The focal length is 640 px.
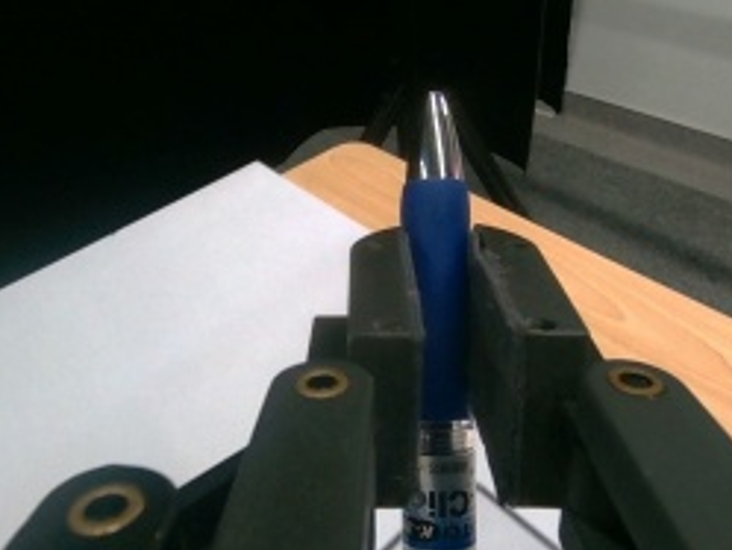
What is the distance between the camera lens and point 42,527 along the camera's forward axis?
5.6cm

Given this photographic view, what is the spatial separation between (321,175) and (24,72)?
0.475 m

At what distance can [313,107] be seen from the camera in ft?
4.043

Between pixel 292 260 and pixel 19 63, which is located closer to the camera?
pixel 292 260

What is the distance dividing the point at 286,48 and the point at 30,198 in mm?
508

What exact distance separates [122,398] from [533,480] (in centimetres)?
30.5

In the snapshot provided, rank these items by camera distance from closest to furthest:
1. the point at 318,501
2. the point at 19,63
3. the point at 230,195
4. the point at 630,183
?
the point at 318,501
the point at 230,195
the point at 19,63
the point at 630,183

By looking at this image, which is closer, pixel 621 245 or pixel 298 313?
pixel 298 313

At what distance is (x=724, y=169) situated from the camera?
1551 mm

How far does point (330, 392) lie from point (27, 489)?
295 mm

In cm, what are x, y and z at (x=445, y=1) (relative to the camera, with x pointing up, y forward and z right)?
(58.1, 132.5, 16.9)

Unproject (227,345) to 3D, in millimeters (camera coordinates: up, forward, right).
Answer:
(-39, 363, -77)

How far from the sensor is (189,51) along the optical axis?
953 mm

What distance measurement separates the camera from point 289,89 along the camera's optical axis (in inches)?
45.81

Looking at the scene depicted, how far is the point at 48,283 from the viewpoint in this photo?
42.2 centimetres

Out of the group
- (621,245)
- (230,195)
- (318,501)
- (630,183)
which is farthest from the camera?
(630,183)

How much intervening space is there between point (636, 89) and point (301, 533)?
5.962 ft

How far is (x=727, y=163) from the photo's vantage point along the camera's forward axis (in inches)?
60.75

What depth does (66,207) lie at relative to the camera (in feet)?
2.874

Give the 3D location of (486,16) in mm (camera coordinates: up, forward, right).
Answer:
(529, 1275, 247)

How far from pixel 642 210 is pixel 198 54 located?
1.051m

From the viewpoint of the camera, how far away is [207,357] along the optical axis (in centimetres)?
35.8

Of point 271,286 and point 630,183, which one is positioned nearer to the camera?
point 271,286
